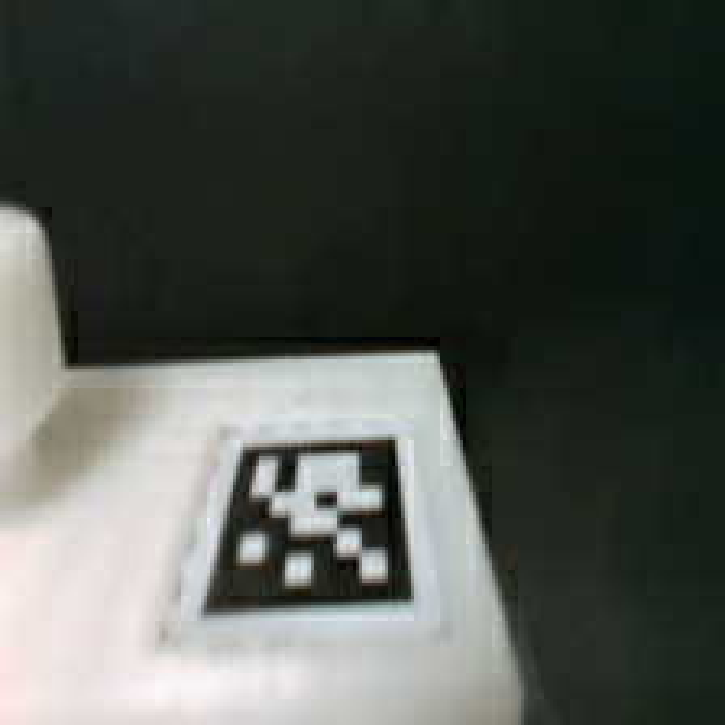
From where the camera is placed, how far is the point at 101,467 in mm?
67

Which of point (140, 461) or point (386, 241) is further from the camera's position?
point (386, 241)

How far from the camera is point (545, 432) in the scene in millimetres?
95

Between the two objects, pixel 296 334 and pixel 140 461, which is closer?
pixel 140 461

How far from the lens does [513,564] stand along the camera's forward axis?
99mm

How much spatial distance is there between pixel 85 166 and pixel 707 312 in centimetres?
10.9

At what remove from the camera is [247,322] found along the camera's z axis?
0.09 metres

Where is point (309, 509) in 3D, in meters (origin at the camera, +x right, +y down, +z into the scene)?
(-0.007, 0.010, 0.061)

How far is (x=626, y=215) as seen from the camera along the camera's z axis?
0.09 meters

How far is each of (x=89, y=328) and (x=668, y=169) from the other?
4.00 inches

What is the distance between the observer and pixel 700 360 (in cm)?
9.4

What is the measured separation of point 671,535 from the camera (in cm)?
10.0

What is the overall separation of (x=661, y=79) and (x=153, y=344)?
0.09 metres

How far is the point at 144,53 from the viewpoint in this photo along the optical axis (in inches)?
3.26

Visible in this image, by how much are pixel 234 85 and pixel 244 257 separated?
0.02 m

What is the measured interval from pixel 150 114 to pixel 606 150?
77 millimetres

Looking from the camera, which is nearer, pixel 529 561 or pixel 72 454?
pixel 72 454

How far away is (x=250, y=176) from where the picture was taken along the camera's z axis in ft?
0.28

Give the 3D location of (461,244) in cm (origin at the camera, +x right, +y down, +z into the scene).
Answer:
(1.6, -1.1, 8.9)

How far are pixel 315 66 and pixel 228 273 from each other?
25 mm

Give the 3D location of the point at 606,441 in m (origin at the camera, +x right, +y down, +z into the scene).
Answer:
(0.045, 0.009, 0.096)
